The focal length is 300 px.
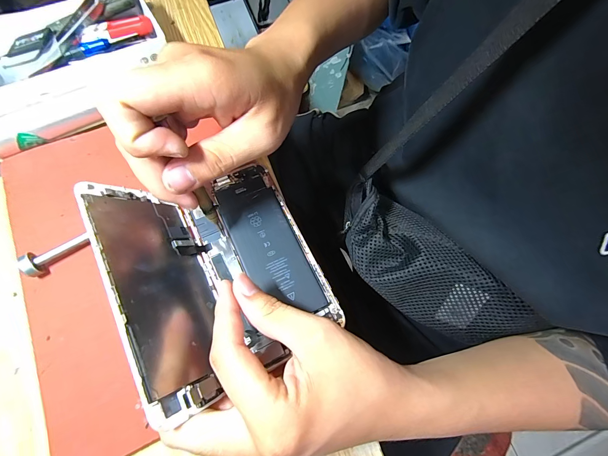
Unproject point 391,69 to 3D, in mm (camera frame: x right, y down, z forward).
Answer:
(258, -467, 896)

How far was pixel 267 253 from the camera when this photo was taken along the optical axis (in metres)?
0.240

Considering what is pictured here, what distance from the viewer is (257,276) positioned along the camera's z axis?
0.233 metres

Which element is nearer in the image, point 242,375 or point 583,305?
point 242,375

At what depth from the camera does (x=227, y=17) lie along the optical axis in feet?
2.406

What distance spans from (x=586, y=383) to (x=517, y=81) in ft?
0.749

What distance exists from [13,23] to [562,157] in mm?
465

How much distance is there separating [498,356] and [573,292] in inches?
2.77

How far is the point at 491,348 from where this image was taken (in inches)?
9.93

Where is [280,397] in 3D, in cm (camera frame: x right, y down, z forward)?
(-1.2, 8.3, 14.8)

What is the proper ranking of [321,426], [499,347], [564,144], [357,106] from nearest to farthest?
[321,426]
[564,144]
[499,347]
[357,106]

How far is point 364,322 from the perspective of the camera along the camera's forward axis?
0.385 m

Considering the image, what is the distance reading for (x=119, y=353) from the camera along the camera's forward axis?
212mm

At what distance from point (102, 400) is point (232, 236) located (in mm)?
137

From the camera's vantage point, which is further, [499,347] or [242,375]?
[499,347]

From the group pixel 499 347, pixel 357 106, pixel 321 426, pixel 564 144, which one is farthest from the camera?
pixel 357 106

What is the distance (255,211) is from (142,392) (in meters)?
0.145

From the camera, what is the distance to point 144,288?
18.1 centimetres

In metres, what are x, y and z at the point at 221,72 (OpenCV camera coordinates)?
(-0.042, -0.078, 0.153)

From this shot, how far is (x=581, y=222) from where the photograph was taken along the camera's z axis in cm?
21.9

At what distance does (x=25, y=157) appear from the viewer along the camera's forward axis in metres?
0.258

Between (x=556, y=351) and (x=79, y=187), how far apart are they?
1.210 feet

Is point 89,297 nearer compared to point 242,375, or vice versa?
point 242,375
